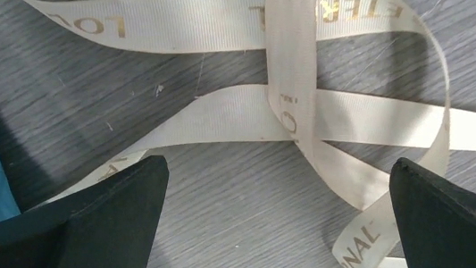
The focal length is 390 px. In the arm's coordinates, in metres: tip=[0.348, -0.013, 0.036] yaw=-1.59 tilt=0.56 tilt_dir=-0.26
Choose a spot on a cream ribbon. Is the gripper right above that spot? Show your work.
Cream ribbon: pixel (294, 13)
Where the gripper would land: (267, 142)
Gap right in the image ≈ 0.009 m
Gap up in the image ≈ 0.056 m
Image right, in the arm's axes = (cos(yaw), sin(yaw)) = (cos(-1.59), sin(-1.59)) = (-0.019, -1.000)
Image up, in the arm's axes = (-sin(yaw), cos(yaw)) = (1.000, -0.019)
Move = gap right * image right + gap up * image up = 0.009 * (-0.019, -1.000) + 0.056 * (1.000, -0.019) = (0.056, -0.010) m
New position = tip + move = (0.348, -0.013) + (0.056, -0.010) = (0.404, -0.023) m
Distance to move = sqrt(0.056^2 + (-0.010)^2) = 0.057 m
Lined up (within 0.02 m)? 0.057 >= 0.02, so no
